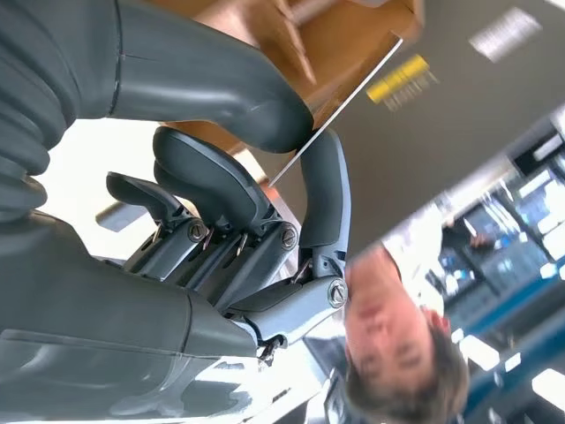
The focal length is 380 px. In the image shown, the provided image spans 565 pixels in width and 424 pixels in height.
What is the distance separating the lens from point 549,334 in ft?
11.624

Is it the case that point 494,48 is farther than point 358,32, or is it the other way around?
point 494,48

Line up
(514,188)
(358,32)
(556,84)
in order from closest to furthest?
(358,32) < (556,84) < (514,188)

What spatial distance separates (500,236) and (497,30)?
4.369 metres

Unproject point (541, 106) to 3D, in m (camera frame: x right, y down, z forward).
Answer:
(0.255, -0.104, 0.355)

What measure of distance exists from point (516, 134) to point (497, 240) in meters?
4.393

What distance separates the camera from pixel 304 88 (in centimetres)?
29.3

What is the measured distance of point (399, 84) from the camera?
42.0 cm

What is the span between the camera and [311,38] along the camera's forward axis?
0.998 ft

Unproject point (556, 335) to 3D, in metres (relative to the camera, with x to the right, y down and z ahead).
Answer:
(2.694, 1.211, 3.504)

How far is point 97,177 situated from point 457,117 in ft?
1.336

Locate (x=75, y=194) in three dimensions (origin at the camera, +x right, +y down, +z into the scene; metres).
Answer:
(-0.242, -0.020, 0.462)

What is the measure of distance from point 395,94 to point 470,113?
0.272 feet

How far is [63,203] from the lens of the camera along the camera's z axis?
1.517 ft

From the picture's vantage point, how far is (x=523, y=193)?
412.2 centimetres

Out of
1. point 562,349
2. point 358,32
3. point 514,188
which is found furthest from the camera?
point 514,188

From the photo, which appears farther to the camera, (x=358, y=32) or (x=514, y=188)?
(x=514, y=188)

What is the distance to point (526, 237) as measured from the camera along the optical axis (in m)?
4.057

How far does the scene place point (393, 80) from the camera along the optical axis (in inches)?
16.75

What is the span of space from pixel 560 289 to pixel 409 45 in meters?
4.509

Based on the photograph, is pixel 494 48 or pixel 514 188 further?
pixel 514 188

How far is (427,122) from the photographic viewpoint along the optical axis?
390 millimetres

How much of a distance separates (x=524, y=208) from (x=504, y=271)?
0.747 metres
